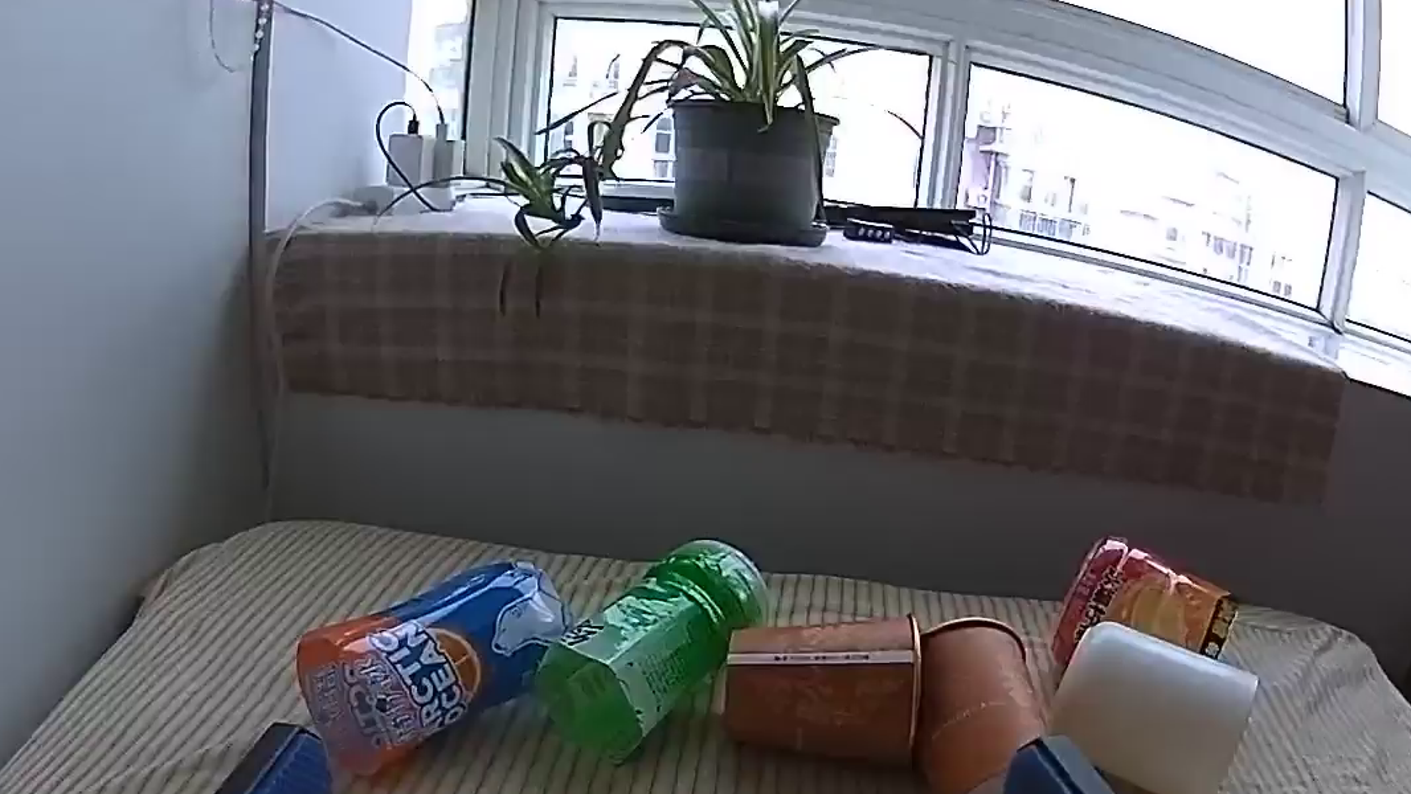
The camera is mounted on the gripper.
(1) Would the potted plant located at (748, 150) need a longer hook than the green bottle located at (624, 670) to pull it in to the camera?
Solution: yes
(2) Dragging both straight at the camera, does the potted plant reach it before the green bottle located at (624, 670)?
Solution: no
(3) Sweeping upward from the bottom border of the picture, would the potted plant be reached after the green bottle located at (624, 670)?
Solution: yes
